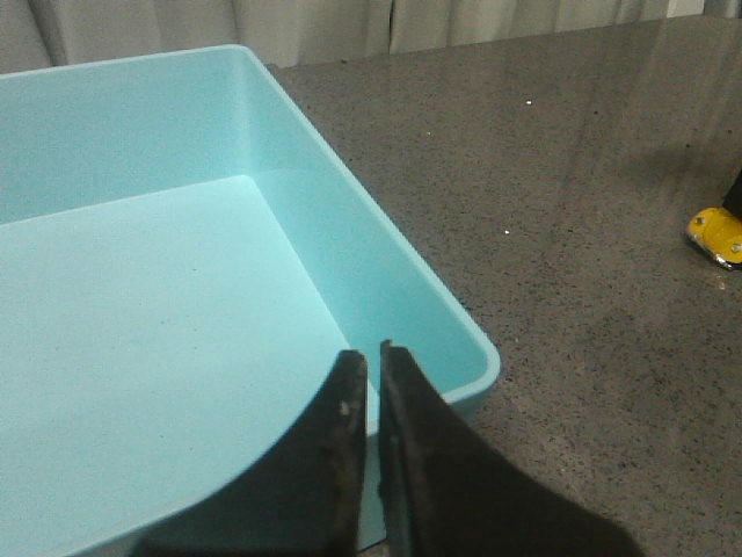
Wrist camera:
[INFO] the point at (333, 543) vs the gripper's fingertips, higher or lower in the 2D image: Lower.
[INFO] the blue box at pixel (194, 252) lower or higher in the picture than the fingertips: Higher.
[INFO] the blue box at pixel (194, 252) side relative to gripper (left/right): Left.
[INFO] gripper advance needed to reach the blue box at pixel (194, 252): 25.6cm.
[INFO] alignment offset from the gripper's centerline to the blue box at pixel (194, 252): 11.3cm left, 5.8cm down.
